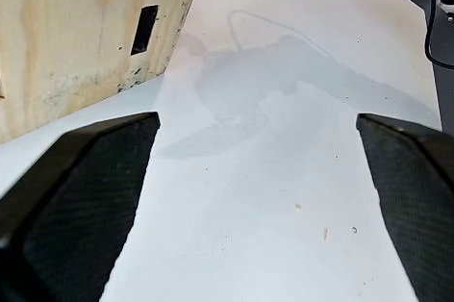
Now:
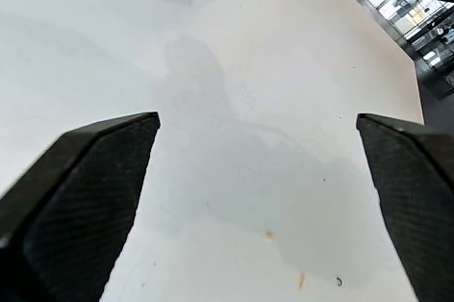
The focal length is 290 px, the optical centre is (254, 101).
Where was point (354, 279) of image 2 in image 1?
[367, 227]
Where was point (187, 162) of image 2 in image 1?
[230, 167]
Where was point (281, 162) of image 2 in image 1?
[299, 149]
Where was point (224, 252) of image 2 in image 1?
[267, 223]
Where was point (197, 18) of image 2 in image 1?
[212, 43]
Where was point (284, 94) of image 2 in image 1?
[294, 89]
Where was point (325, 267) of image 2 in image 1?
[343, 221]
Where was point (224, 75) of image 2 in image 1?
[243, 88]
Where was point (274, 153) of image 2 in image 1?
[293, 143]
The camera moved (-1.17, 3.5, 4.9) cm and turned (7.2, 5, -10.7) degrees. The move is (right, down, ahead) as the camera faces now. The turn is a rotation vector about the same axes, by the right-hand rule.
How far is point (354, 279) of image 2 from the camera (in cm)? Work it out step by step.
Match in image 1: (367, 227)
Lens distortion: small
With the camera's turn undone = (367, 227) rotated by (-7.2, -5, 10.7) degrees = (316, 287)
Parallax in x = 316 - 354 = -38 px
Pixels from centre = 316 - 254 = 62 px
Depth = (focal length * move right - pixels from centre * move ahead) / parallax = (290 * (-1.17) - 62 * 4.9) / (-38) = (-339.3 - 303.8) / (-38) = -643.1 / (-38) = 16.9 cm
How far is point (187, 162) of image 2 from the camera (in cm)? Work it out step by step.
Match in image 1: (230, 167)
Lens distortion: small
With the camera's turn undone = (230, 167) rotated by (-7.2, -5, 10.7) degrees = (187, 199)
Parallax in y = 199 - 162 = 37 px
Pixels from centre = 199 - 101 = 98 px
Depth = (focal length * move down - pixels from centre * move ahead) / parallax = (290 * 3.5 - 98 * 4.9) / 37 = (1015 - 480.2) / 37 = 534.8 / 37 = 14.5 cm
